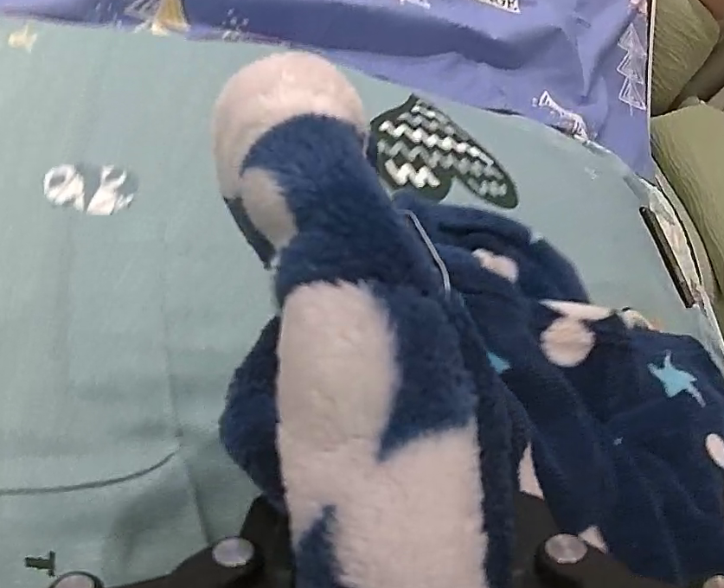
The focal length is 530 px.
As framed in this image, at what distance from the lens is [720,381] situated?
1.087 ft

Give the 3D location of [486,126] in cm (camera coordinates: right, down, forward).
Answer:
(12.2, -16.8, 50.1)

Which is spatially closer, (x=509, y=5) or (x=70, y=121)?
(x=70, y=121)

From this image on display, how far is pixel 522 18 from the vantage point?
734 mm

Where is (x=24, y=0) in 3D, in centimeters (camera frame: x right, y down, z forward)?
(-30.8, -26.6, 35.3)

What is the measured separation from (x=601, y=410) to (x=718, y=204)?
3.294 ft

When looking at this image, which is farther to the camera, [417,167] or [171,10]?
[171,10]

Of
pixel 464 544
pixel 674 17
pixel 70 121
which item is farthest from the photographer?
pixel 674 17

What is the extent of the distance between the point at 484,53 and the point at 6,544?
75.6 centimetres

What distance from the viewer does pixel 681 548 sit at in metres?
0.219

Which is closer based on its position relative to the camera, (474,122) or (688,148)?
(474,122)

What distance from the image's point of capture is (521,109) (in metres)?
0.702

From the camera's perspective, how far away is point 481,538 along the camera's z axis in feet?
0.219

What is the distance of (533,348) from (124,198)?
212 mm

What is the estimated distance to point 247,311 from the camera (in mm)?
239

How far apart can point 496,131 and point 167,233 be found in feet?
1.226

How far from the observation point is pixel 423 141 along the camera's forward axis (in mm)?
391

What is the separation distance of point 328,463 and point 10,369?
0.170 metres

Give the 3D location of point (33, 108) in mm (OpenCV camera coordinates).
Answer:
(-187, -106, 245)

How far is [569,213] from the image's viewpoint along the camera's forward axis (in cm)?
46.5

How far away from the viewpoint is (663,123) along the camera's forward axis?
1.127 meters

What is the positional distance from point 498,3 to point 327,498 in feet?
2.729

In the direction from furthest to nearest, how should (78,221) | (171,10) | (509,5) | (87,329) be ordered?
(509,5) → (171,10) → (78,221) → (87,329)
